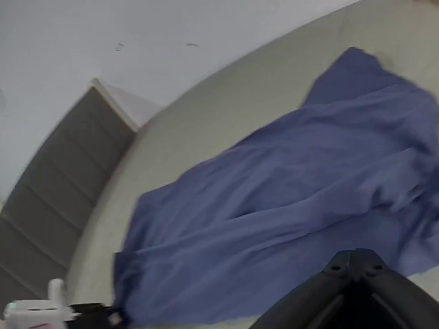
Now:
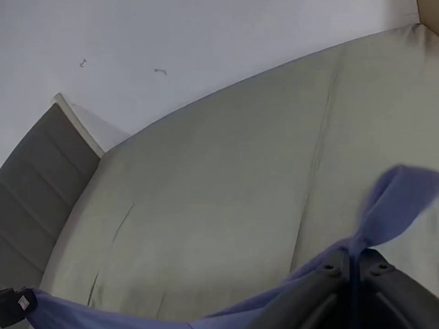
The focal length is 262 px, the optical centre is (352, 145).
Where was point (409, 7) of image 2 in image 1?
out of view
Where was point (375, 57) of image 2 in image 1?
[373, 10]
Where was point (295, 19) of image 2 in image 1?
out of view
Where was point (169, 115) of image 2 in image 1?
[201, 82]
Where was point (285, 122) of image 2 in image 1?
[304, 58]
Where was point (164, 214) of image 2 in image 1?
[208, 135]
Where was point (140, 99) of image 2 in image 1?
[174, 72]
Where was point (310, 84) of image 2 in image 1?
[322, 34]
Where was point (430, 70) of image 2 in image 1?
[416, 10]
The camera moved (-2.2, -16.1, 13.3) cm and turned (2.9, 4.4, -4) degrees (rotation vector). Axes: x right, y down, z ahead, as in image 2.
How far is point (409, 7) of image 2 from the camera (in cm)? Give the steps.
In image 1: out of view, so can't triangulate
Depth ≈ 77.9 cm
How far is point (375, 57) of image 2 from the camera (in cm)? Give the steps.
In image 1: (373, 10)
Lens distortion: too large to triangulate
Depth ≈ 66.1 cm
